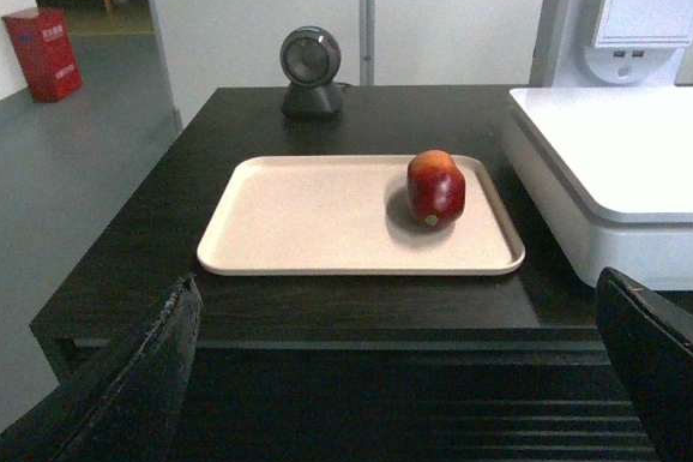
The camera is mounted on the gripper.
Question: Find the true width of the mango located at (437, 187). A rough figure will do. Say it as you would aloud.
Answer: Six centimetres.

